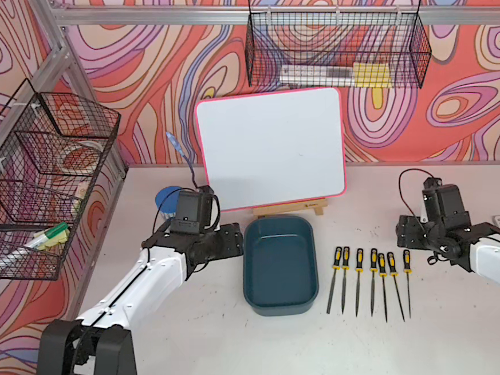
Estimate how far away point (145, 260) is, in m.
0.59
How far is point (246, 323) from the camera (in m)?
0.92
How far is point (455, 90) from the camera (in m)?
1.08
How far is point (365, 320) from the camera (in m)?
0.92
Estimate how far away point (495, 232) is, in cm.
66.1
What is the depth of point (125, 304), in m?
0.50
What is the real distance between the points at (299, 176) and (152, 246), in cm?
48.9
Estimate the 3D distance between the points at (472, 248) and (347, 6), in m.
0.60
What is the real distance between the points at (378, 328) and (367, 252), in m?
0.19
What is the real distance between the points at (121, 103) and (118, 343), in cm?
82.6
